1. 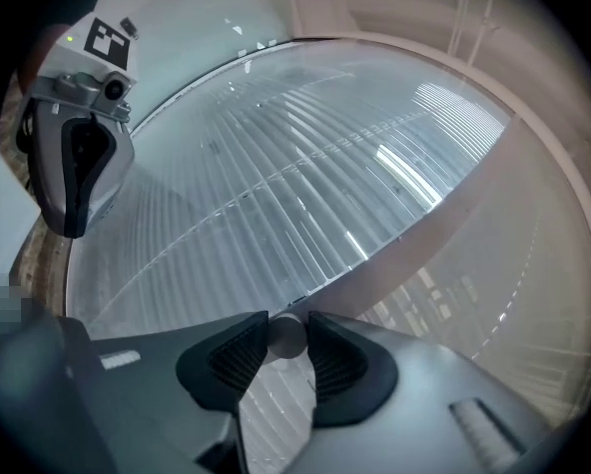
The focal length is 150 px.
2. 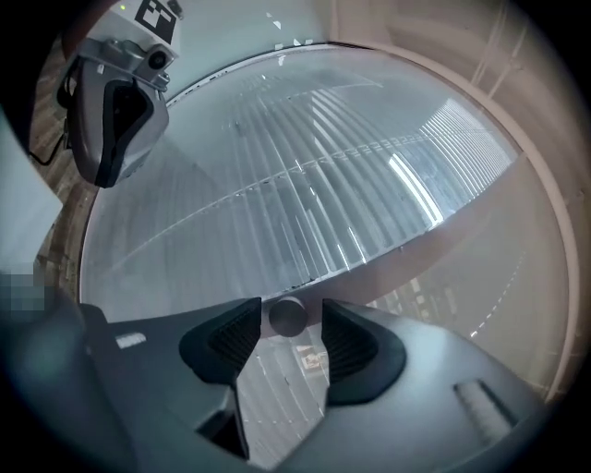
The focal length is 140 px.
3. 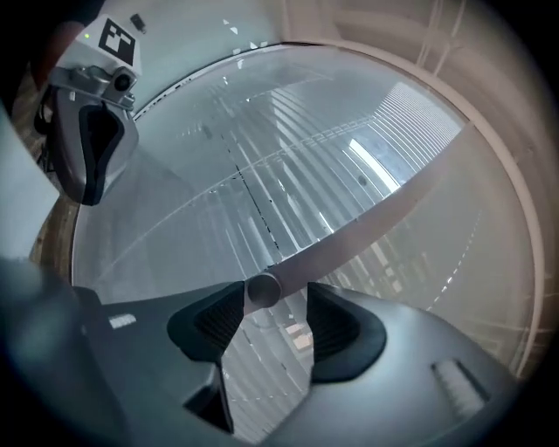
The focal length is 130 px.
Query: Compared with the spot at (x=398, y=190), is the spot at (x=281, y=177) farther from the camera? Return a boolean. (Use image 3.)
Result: True
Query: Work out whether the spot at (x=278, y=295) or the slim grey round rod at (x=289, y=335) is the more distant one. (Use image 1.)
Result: The spot at (x=278, y=295)
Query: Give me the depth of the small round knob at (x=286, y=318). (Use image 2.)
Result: 9.6 centimetres
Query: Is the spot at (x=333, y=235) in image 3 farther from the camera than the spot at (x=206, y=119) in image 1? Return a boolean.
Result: False
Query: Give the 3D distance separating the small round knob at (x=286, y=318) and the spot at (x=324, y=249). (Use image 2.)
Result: 8.3 centimetres
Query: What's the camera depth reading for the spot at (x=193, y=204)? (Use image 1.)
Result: 21.3 centimetres
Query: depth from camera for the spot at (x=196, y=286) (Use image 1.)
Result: 16.3 centimetres
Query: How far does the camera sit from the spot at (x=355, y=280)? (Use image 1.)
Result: 10.5 centimetres
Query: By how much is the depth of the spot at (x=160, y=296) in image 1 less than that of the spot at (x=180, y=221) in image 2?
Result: 3.5 centimetres
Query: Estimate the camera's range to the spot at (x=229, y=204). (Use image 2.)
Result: 19.4 centimetres
